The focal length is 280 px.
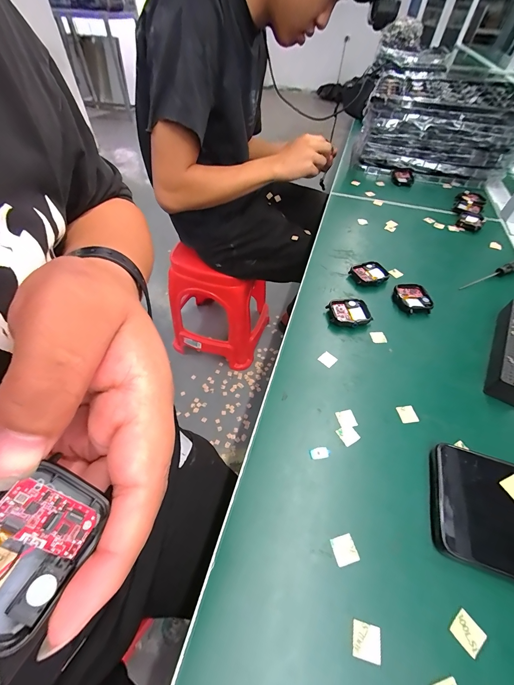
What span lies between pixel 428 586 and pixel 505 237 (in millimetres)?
513

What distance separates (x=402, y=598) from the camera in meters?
0.177

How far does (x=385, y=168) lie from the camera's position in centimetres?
60.2

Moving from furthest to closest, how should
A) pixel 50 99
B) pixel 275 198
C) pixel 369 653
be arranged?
pixel 275 198, pixel 50 99, pixel 369 653

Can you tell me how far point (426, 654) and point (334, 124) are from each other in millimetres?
1285

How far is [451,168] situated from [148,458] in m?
0.747

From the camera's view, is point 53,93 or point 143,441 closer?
point 143,441

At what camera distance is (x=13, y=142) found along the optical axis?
157 mm

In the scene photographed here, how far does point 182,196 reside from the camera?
57.7 centimetres

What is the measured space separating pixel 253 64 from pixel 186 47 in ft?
0.928

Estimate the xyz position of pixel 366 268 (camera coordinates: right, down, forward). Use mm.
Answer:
(147, -100, 377)

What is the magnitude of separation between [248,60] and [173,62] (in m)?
0.257

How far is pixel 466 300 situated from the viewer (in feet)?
1.164

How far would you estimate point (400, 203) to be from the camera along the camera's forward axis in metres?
0.519

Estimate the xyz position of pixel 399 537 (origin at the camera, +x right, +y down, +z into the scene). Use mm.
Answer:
(100, 137, 196)

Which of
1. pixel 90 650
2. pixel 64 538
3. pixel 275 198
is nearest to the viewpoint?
pixel 64 538

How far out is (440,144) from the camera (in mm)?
547

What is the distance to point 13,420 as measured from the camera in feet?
0.286

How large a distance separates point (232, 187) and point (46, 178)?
18.87 inches

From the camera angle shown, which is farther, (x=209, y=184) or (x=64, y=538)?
(x=209, y=184)

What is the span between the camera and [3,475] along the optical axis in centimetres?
8.6

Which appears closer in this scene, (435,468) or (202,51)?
(435,468)

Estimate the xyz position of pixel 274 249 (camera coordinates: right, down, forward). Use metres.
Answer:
(0.046, -0.249, 0.745)
